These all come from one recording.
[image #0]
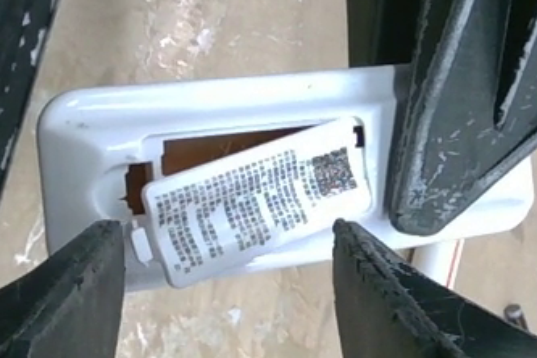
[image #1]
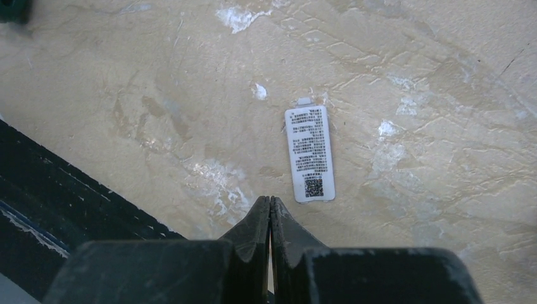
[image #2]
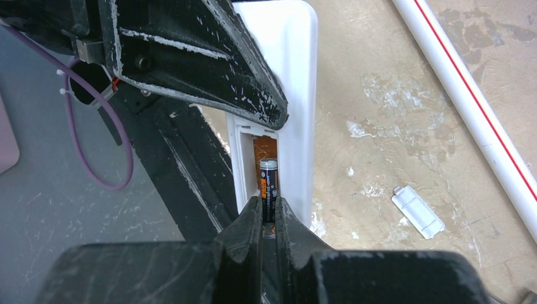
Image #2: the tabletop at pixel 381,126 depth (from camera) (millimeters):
304
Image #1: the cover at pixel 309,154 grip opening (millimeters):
24
